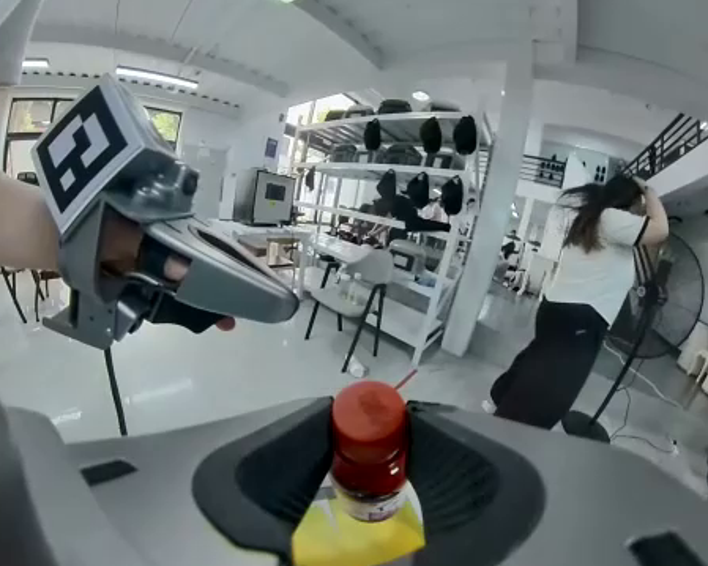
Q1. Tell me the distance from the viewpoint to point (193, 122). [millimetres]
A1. Approximately 3870 mm.

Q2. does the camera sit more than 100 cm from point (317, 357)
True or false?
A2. true

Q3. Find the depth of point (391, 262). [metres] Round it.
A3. 1.71 m.

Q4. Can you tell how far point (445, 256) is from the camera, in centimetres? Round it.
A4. It's about 153 cm away.

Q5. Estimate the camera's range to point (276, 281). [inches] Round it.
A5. Close to 7 in.

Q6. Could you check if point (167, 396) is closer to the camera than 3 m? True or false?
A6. true

